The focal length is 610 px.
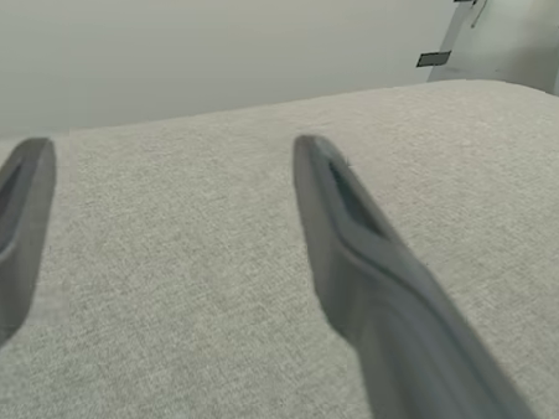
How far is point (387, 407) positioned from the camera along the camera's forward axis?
7.5cm

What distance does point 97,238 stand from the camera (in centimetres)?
24.6

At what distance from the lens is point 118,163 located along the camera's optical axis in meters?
0.308

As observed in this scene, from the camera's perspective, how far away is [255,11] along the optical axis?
0.619m

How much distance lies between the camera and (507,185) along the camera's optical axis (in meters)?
0.394

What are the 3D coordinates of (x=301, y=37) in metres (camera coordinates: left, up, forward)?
(-0.026, 0.194, 0.682)

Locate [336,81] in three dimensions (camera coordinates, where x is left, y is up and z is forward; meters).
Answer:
(-0.070, 0.160, 0.764)

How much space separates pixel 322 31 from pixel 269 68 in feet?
0.255

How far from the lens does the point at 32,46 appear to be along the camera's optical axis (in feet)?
1.605

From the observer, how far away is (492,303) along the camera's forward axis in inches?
11.21

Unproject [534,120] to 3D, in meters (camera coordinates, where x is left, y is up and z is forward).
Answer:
(-0.197, 0.072, 0.519)

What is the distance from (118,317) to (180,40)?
423 mm

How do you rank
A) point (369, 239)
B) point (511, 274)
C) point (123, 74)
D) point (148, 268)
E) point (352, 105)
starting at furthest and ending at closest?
point (123, 74), point (352, 105), point (511, 274), point (148, 268), point (369, 239)

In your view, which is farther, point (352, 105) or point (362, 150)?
point (352, 105)

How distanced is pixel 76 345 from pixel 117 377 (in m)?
0.018

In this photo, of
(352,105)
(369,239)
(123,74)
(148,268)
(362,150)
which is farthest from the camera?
(123,74)

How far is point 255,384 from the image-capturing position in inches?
8.26

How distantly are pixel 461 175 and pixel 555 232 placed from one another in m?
0.058

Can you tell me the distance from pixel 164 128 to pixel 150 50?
0.229 m

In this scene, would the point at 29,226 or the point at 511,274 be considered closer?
the point at 29,226

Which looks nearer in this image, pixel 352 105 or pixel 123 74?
pixel 352 105

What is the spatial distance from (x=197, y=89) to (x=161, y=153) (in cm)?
32.0

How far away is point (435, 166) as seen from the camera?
15.35 inches
